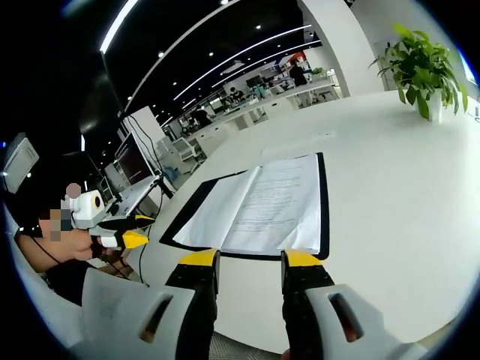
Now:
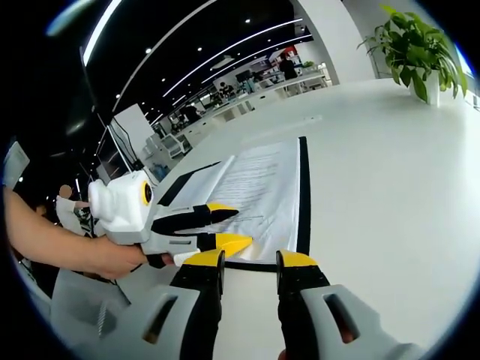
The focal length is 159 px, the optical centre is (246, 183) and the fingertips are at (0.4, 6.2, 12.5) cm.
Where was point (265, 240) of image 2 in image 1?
[294, 240]
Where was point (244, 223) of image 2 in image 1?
[277, 225]
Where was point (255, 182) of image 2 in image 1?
[282, 191]
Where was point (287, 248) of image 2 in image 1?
[313, 248]
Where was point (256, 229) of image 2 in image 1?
[288, 230]
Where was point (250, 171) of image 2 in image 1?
[276, 181]
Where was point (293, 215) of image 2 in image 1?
[317, 220]
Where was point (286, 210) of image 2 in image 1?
[311, 215]
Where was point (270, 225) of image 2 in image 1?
[298, 227]
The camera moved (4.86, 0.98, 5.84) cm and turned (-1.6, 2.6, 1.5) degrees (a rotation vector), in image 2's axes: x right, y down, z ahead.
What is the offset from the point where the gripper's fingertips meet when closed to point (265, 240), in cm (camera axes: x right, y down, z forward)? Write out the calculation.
Match in image 1: (294, 240)
Lens distortion: too large to triangulate
Depth by eye ~ 17.9 cm
Right of the camera ~ 2.3 cm
Down from the camera ~ 6.7 cm
Offset = (right, down, depth) - fingertips = (2.3, 6.7, 17.9) - (0.4, 6.2, 12.5) = (1.9, 0.5, 5.4) cm
Would the fingertips close on that exact spot? no
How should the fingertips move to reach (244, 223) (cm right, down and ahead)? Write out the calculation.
Match in image 1: (277, 225)
Lens distortion: too large to triangulate
Depth by eye ~ 21.8 cm
Right of the camera ~ -0.3 cm
Down from the camera ~ 5.7 cm
Offset = (right, down, depth) - fingertips = (-0.3, 5.7, 21.8) - (0.4, 6.2, 12.5) = (-0.7, -0.5, 9.3) cm
Would the fingertips close on that exact spot? no
